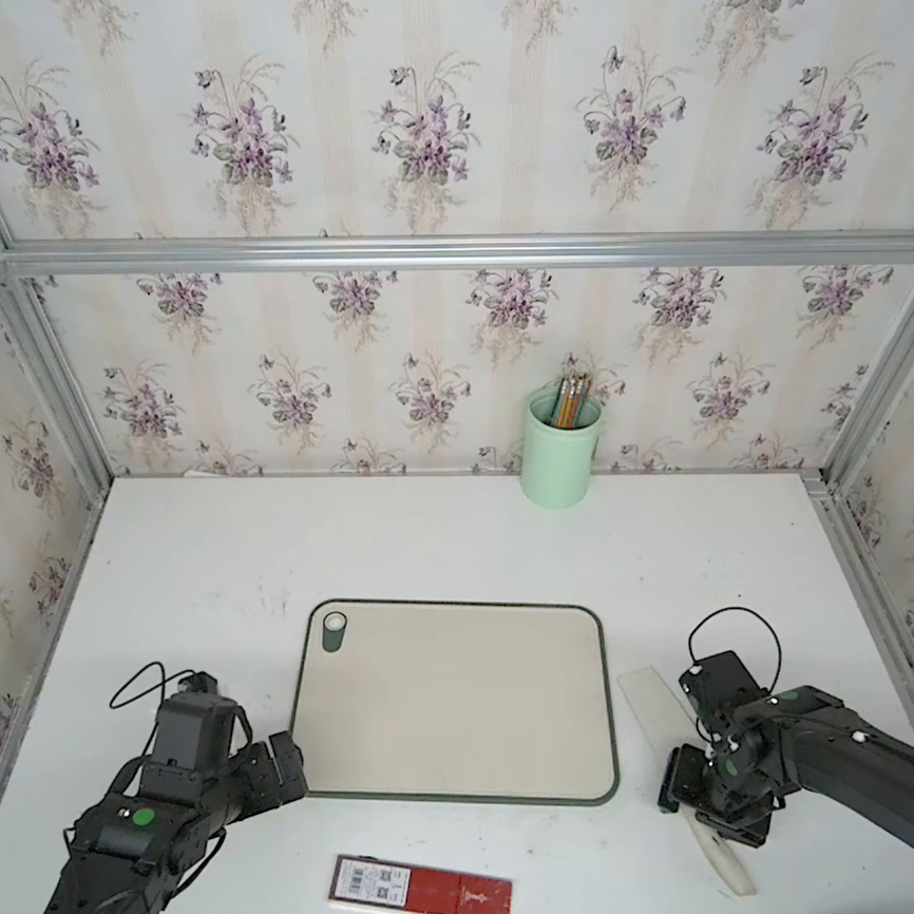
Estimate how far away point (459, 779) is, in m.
0.911
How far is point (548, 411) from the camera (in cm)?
115.8
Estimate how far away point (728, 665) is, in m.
0.749
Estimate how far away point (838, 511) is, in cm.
124.9
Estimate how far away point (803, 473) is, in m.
1.270
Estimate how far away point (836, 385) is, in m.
1.166
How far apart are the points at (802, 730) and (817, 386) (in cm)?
71.6
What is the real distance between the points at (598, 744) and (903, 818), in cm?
42.8
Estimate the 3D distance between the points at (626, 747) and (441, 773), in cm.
22.9
